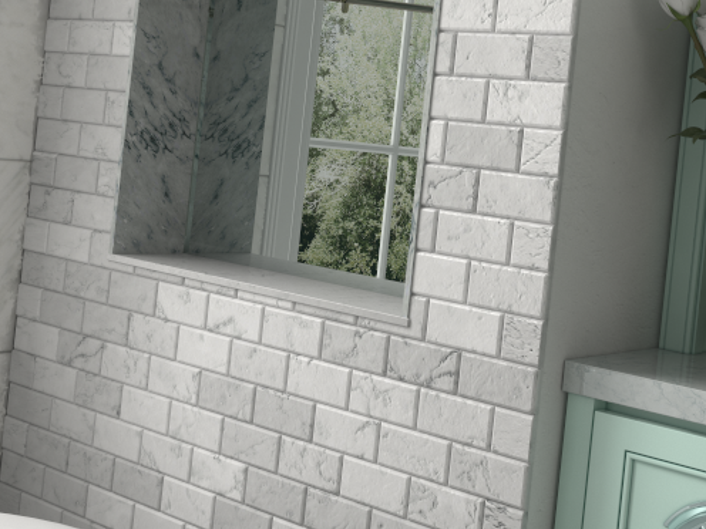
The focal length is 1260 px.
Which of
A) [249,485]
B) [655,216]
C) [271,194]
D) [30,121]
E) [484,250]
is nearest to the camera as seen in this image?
[484,250]

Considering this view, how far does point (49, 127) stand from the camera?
2.50 metres

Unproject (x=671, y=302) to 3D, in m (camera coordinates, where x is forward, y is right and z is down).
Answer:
(2.05, 0.51, 0.06)

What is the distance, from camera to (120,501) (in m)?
2.36

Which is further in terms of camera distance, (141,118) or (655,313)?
(141,118)

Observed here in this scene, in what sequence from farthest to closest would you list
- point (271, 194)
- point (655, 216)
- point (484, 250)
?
point (271, 194) → point (655, 216) → point (484, 250)

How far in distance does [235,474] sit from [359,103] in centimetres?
67

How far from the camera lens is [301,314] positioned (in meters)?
2.07

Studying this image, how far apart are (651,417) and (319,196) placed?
75 centimetres

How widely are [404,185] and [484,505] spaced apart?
1.89 feet

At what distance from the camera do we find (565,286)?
5.97 feet

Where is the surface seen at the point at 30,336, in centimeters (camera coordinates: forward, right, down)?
(253, -64, 14)

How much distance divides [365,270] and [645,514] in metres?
0.67

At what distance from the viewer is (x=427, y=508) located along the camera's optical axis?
6.28ft

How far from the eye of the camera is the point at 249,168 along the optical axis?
240 centimetres

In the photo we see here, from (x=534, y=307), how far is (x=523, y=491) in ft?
0.84

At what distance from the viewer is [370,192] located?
7.25 ft

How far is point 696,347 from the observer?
2039 mm

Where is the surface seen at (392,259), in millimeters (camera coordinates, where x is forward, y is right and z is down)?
(2181, 67, -10)

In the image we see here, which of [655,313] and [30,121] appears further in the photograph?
[30,121]

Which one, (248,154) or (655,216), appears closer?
(655,216)

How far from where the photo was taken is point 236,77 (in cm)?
242

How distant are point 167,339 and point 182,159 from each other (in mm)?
386
